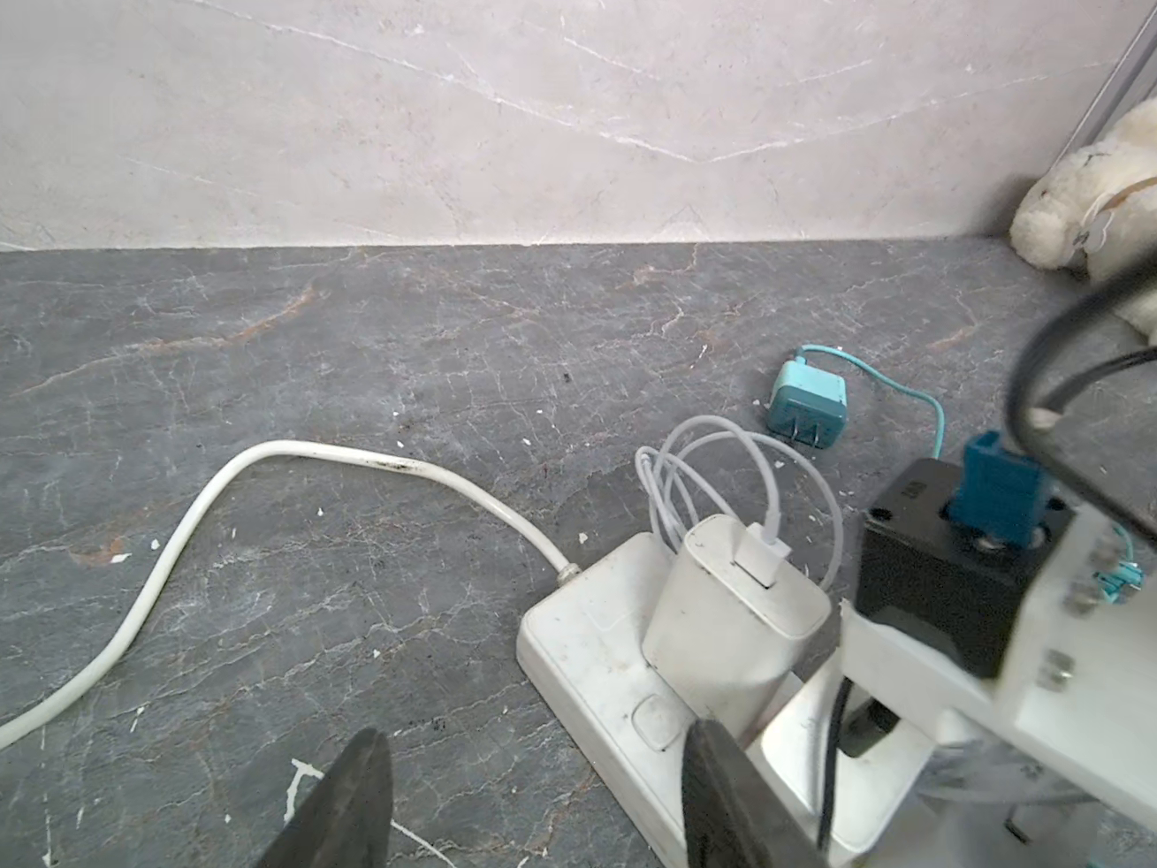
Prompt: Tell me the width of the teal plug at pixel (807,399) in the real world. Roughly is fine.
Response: 4 cm

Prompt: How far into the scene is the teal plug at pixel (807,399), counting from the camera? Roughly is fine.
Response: 36 cm

